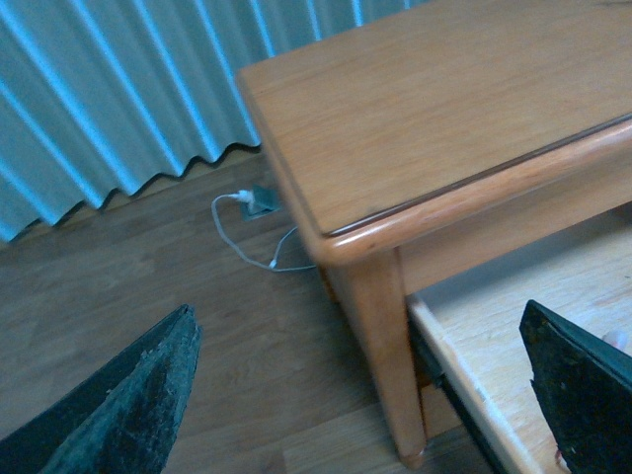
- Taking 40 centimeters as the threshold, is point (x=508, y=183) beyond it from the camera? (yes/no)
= No
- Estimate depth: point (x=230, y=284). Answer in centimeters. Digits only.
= 99.5
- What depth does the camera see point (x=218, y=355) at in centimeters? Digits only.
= 85.0
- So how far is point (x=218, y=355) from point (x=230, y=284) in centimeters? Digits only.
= 19.9
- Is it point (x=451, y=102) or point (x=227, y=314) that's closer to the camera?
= point (x=451, y=102)
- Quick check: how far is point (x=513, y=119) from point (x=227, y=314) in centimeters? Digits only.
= 77.4
